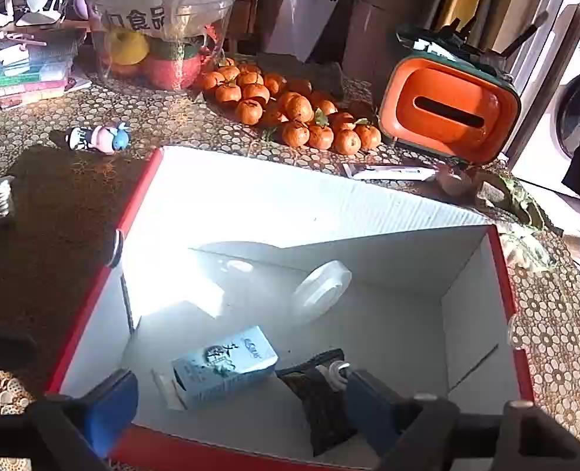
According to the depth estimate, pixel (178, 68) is 57 centimeters from the camera.
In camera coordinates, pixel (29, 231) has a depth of 38 centimeters.
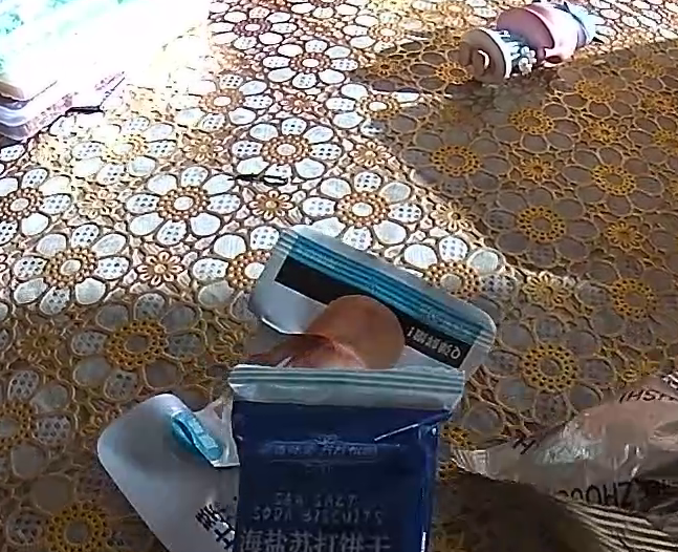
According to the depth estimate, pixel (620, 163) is 32 centimeters from the camera.
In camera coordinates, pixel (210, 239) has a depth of 28 centimeters.
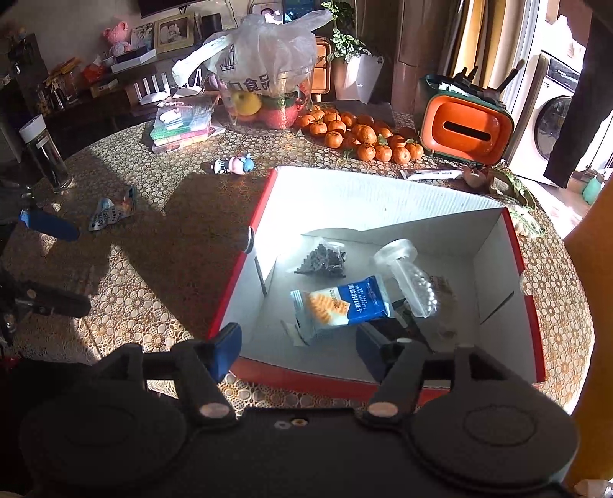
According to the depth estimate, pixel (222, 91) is 50 centimeters from the camera.
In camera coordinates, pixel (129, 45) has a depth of 138 centimeters.
